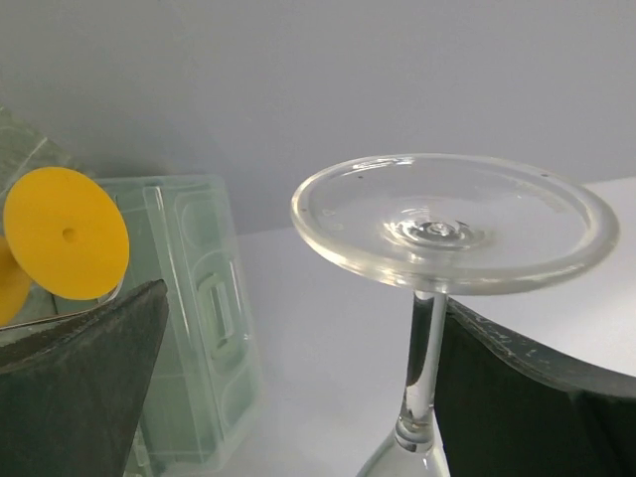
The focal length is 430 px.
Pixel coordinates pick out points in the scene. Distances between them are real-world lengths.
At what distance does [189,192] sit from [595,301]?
0.641 metres

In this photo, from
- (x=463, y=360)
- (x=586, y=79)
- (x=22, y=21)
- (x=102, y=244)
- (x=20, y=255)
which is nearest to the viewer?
(x=463, y=360)

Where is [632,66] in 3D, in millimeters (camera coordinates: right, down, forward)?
(375, -206, 517)

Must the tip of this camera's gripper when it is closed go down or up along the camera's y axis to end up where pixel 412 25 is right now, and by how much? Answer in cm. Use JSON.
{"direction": "up", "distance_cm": 25.3}

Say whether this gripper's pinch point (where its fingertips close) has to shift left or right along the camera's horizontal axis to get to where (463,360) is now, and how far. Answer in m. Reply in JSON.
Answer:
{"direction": "right", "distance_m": 0.044}

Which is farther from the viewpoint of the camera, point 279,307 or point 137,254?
point 279,307

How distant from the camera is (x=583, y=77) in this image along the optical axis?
0.535 m

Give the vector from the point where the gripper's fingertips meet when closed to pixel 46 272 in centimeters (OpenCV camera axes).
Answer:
(-12.7, -0.1, 6.2)

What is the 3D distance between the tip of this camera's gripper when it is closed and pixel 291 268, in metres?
0.703

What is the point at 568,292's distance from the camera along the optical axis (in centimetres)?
69.3

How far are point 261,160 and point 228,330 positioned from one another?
27.2cm

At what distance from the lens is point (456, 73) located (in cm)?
53.3

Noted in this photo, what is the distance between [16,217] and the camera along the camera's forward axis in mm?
204

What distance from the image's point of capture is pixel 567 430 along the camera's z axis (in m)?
0.062

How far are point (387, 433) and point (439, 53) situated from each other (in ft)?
1.819

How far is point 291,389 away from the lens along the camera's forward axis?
0.751 m

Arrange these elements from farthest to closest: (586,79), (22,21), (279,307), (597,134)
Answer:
(279,307), (597,134), (586,79), (22,21)

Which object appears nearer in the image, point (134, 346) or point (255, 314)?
point (134, 346)

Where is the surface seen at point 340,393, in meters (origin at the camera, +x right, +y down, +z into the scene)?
(0.037, 0.261, 0.724)

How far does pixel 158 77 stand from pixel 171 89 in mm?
24

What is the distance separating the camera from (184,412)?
56.4 centimetres

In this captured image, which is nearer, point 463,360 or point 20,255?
point 463,360

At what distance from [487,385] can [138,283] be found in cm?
53.0

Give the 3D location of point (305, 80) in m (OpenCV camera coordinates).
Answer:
(-0.016, -0.200, 0.544)

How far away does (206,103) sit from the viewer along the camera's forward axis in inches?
22.67

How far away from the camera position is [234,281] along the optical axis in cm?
67.4
